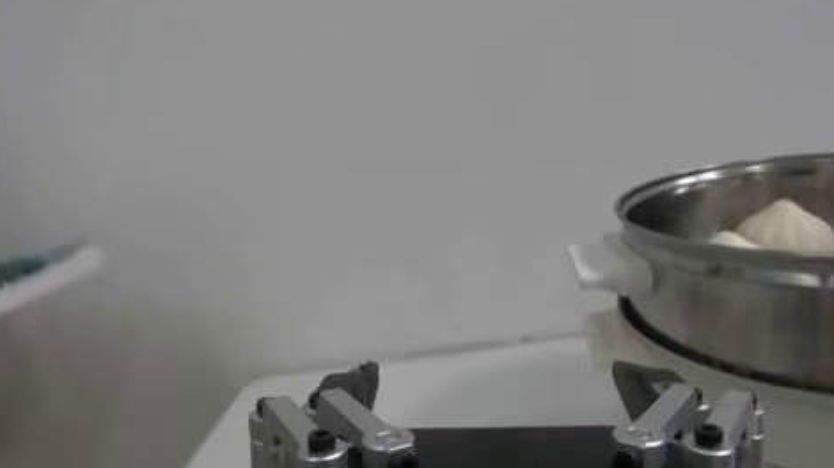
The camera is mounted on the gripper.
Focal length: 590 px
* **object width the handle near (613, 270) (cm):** 4.2
